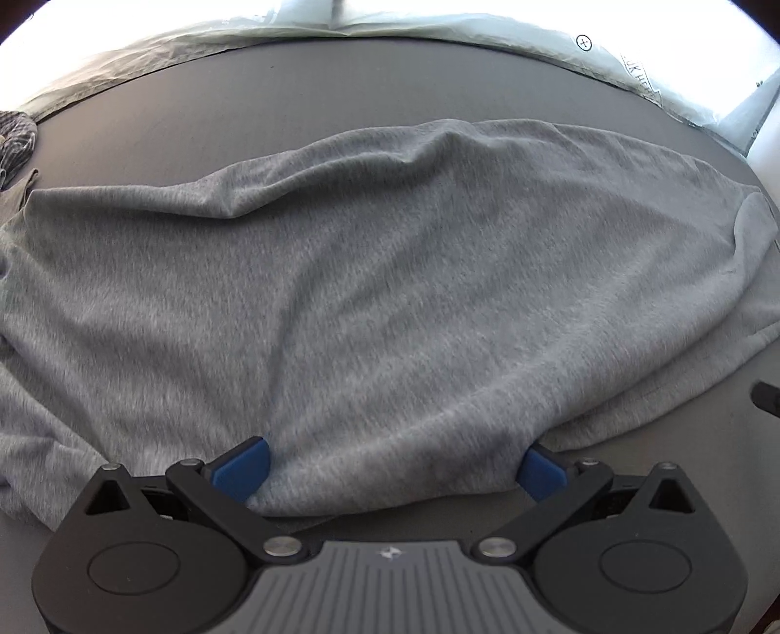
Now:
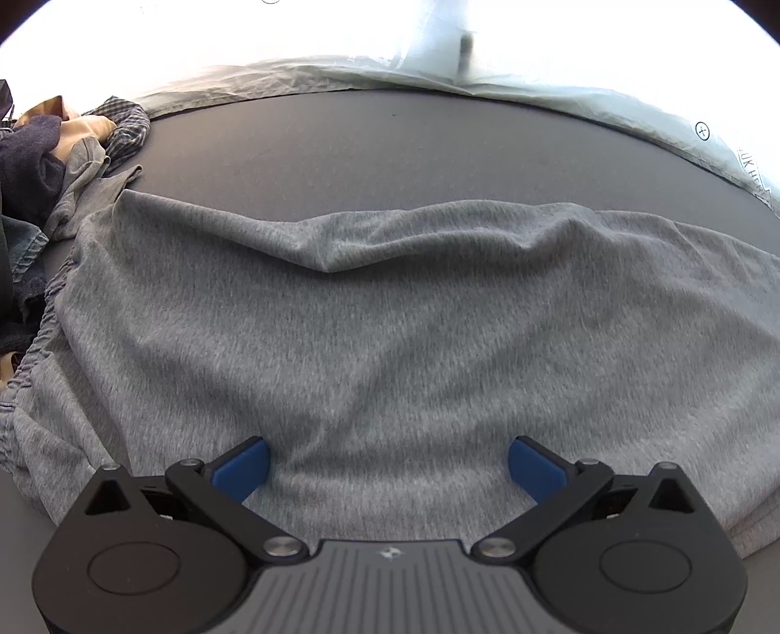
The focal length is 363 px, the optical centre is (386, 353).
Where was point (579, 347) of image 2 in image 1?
[471, 240]
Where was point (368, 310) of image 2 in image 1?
[275, 242]
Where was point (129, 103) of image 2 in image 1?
[13, 112]
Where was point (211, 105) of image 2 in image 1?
[93, 94]
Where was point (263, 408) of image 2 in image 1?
[201, 348]
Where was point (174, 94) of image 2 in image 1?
[56, 92]
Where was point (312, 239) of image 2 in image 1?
[214, 192]
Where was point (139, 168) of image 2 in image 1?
[36, 172]
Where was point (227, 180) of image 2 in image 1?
[124, 160]
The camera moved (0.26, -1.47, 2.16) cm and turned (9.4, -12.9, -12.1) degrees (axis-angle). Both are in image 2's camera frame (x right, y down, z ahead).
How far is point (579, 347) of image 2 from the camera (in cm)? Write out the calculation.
In image 1: (471, 240)
Lens distortion: too large to triangulate
Estimated depth ≈ 17.3 cm
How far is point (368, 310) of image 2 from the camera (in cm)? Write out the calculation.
In image 1: (275, 242)
Lens distortion: too large to triangulate
Estimated depth ≈ 18.8 cm
